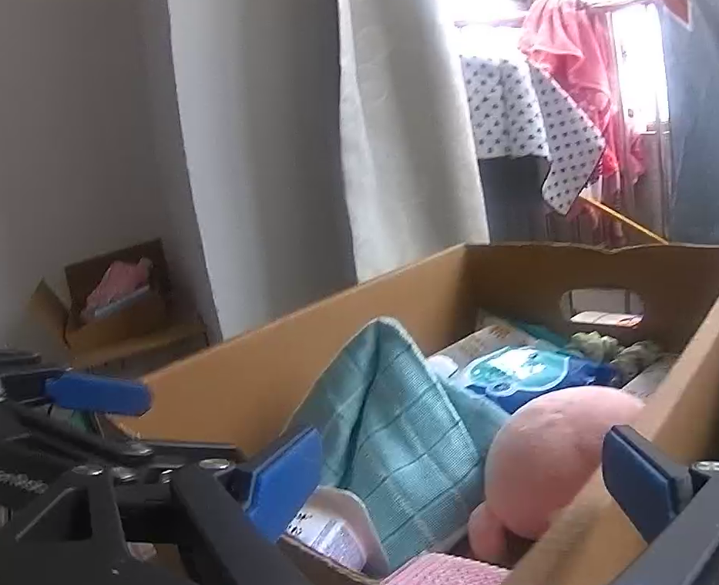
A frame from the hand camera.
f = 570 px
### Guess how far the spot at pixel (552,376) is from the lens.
37.4cm

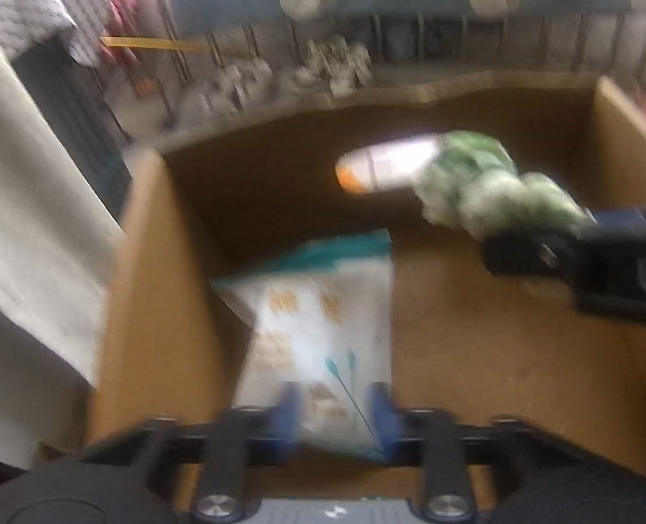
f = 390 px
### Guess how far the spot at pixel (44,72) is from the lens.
69.3cm

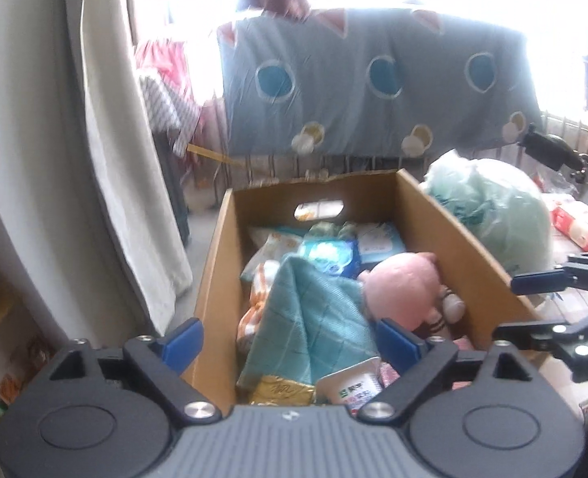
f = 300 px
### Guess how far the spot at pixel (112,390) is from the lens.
5.8cm

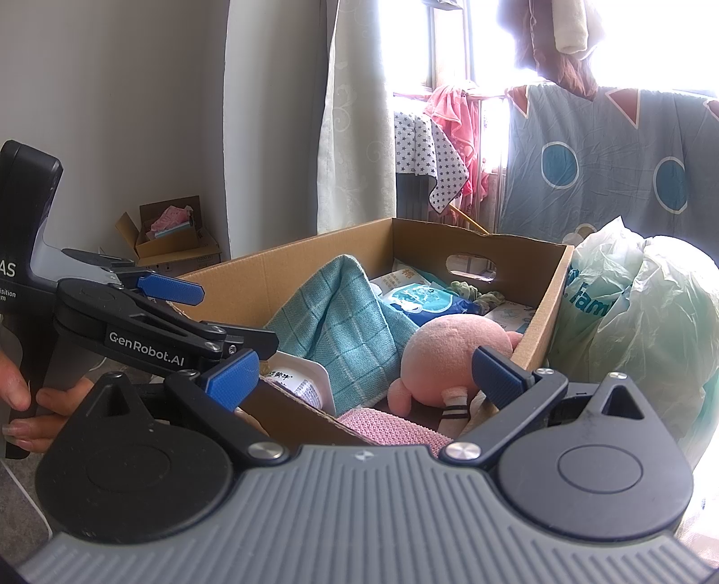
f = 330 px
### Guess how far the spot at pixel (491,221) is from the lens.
191.3cm

